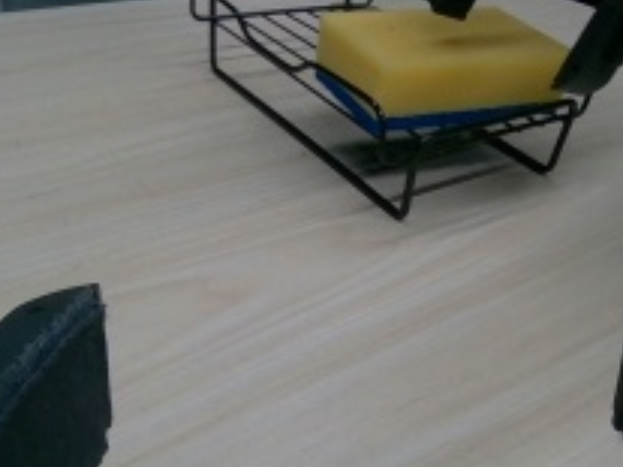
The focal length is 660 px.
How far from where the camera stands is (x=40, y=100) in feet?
1.256

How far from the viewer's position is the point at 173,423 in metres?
0.208

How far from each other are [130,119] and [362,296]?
18.6cm

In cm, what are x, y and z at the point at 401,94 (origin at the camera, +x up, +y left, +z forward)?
(6.1, -4.0, 29.8)

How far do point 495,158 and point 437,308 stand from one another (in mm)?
144

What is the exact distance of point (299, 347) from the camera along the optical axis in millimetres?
240

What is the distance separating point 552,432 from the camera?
0.218 m

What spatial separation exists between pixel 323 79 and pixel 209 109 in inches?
3.34

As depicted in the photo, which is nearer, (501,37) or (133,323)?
(133,323)

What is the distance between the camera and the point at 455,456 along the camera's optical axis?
207 millimetres

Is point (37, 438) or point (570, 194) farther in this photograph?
point (570, 194)

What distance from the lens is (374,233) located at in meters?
0.305

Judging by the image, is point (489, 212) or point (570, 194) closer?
point (489, 212)

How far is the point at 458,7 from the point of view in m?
0.323

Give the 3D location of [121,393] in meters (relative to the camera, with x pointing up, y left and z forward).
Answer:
(-0.054, 0.064, 0.216)

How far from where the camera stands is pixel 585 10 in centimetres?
63.9

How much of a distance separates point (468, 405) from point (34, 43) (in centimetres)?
38.0

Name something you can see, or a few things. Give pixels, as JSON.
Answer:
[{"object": "black wire basket", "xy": [272, 46]}]
